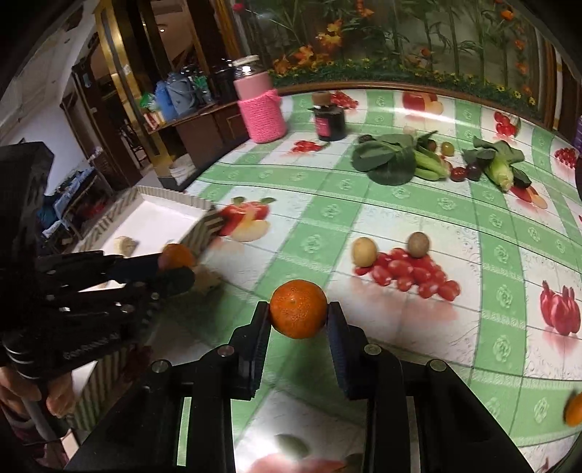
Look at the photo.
Prompt: In three-dimensional space, how far apart are the spot at [176, 76] and the spot at [166, 214] (centimeters)? Just the number.
Response: 142.7

Prompt: So how much further back is the spot at [229, 68] than the spot at [479, 301], then (centimeters)? Just the number.
Response: 84.1

Prompt: Find the distance between the spot at [423, 84] and the camera. Measure in centimeters. Just the number.
Response: 73.7

Prompt: which is nearer, the spot at [166, 214] or the spot at [479, 158]
Response: spot at [479, 158]

Prompt: How much is the distance from the spot at [423, 84] to the spot at [127, 128] (centimeters)? Just the number.
Response: 469.4

